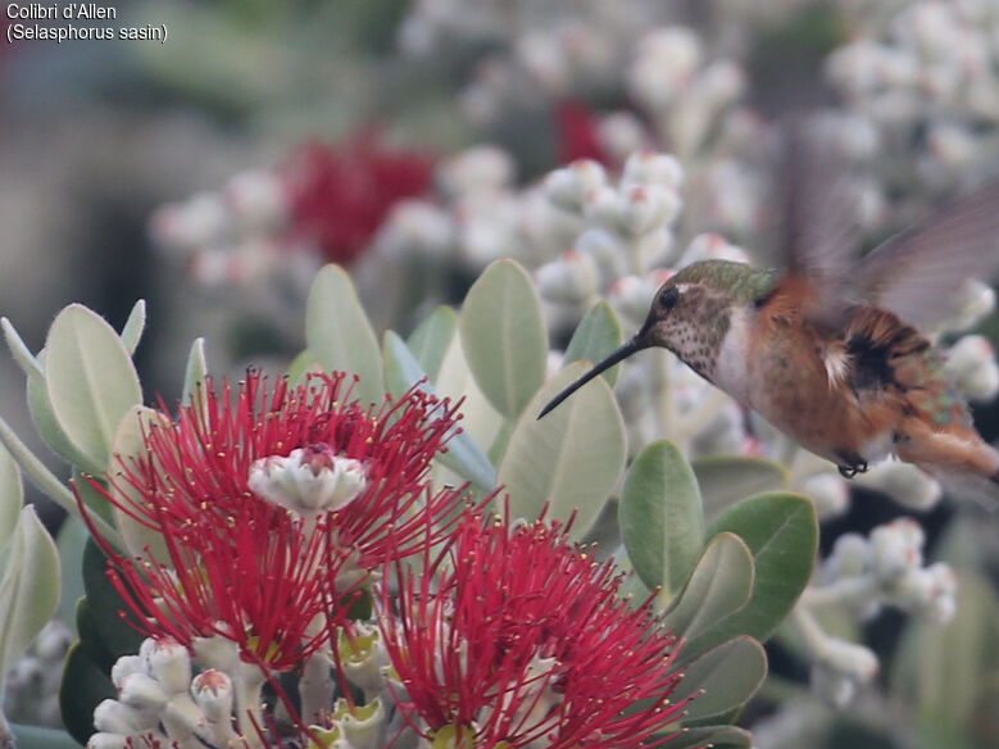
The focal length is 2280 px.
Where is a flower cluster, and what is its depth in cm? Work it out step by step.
Location: (364, 693)
Opposite edges: (112, 566), (668, 734)
Size in the image = sqrt((668 - 112)^2 + (734 - 566)^2) = 581 px
Actual size: about 7.5 cm
Distance = focal length * actual size / size in the image = 2280 * 7.5 / 581 = 29.4 cm
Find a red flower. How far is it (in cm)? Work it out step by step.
Location: (290, 439)
Opposite edges: (125, 468), (443, 449)
Size in the image = sqrt((443 - 125)^2 + (468 - 449)^2) = 319 px
Actual size: about 4.2 cm
Distance = focal length * actual size / size in the image = 2280 * 4.2 / 319 = 30.0 cm
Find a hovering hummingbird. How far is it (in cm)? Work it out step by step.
Location: (841, 327)
Opposite edges: (539, 414), (956, 312)
Size in the image = sqrt((956 - 539)^2 + (414 - 312)^2) = 429 px
Actual size: about 6.9 cm
Distance = focal length * actual size / size in the image = 2280 * 6.9 / 429 = 36.7 cm
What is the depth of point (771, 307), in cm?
36.7
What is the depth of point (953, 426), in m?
0.391
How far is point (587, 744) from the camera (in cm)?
29.6
